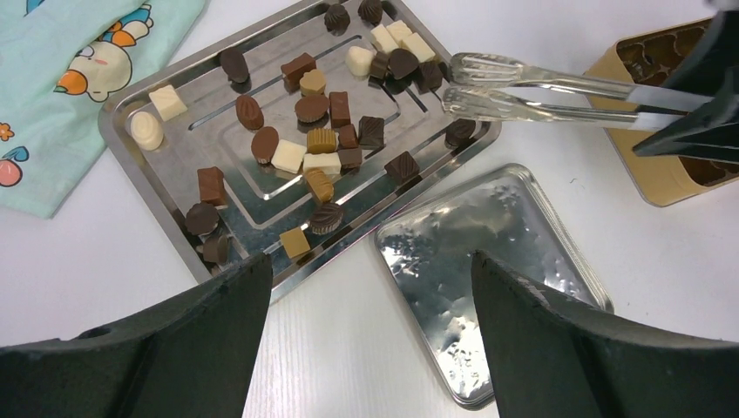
Tell me the distance from the viewpoint to the spot at pixel x=425, y=303. Tell me briefly. Along the camera's viewing axis, the spot at pixel x=425, y=303 is 0.349 m out.
From where this photo was taken, how far away is the spot at pixel x=244, y=369? Tell me briefly. The estimated depth of the spot at pixel x=244, y=369 from the camera is 0.115 m.
What's the z-distance of the spot at pixel x=463, y=86 from the camera? Tell me briefly. In camera coordinates, the spot at pixel x=463, y=86 has a depth of 0.297 m.
How much distance separates the camera from the spot at pixel x=351, y=158? Tell me briefly. The distance between the lens and the spot at pixel x=351, y=158 is 0.368 m.
